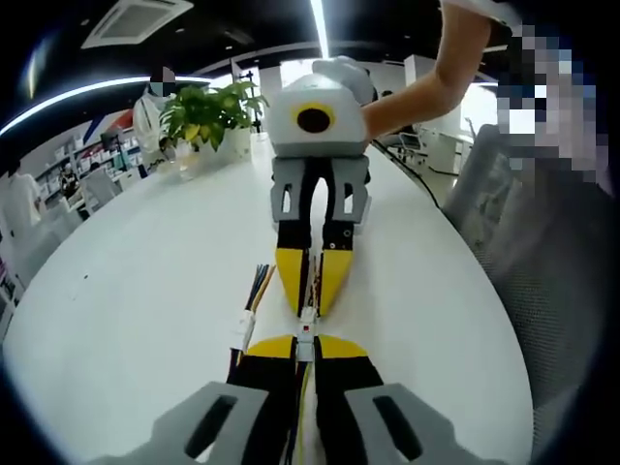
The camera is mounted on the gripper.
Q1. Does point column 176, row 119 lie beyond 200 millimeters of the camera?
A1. yes

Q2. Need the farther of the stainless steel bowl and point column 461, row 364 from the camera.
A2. I don't see a stainless steel bowl.

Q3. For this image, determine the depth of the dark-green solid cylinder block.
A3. This photo doesn't show any dark-green solid cylinder block.

